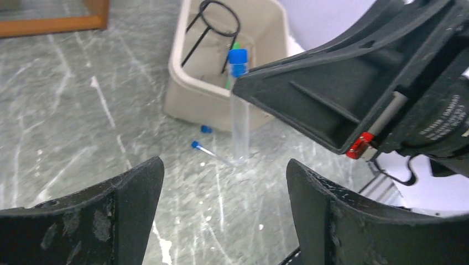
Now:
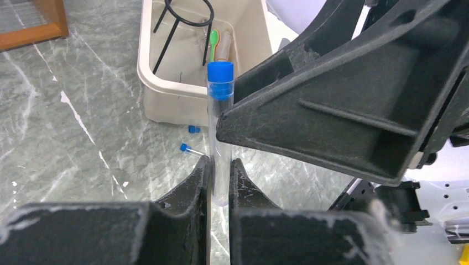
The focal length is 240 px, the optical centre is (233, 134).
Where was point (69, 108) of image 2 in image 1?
[97, 92]
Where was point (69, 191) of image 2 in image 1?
[86, 167]
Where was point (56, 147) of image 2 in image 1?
[80, 125]
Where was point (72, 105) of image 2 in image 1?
[100, 90]
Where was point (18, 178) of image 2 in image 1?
[44, 147]
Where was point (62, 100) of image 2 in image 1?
[92, 84]
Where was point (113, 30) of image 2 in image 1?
[146, 29]
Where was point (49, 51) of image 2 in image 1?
[87, 39]
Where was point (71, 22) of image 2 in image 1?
[110, 17]
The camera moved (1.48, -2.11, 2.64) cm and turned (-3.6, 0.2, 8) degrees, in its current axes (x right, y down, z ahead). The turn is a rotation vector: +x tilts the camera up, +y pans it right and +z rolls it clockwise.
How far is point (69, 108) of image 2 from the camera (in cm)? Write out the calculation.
In image 1: (97, 92)
Lens distortion: small
Without the rotation = (97, 92) rotated by (3.6, -0.2, -8) degrees = (89, 96)
Disparity in x = 89 - 69 = 20 px
Pixels from centre = 89 - 233 = -144 px
Depth = (focal length * move right - pixels from centre * move ahead) / disparity = (240 * 1.48 - (-144) * 2.64) / 20 = (355.2 - (-380.16)) / 20 = 735.36 / 20 = 36.8 cm
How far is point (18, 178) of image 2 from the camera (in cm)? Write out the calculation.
In image 1: (44, 147)
Lens distortion: small
Without the rotation = (44, 147) rotated by (3.6, -0.2, -8) degrees = (46, 158)
Disparity in x = 46 - 18 = 28 px
Pixels from centre = 46 - 233 = -187 px
Depth = (focal length * move right - pixels from centre * move ahead) / disparity = (240 * 1.48 - (-187) * 2.64) / 28 = (355.2 - (-493.68)) / 28 = 848.88 / 28 = 30.3 cm
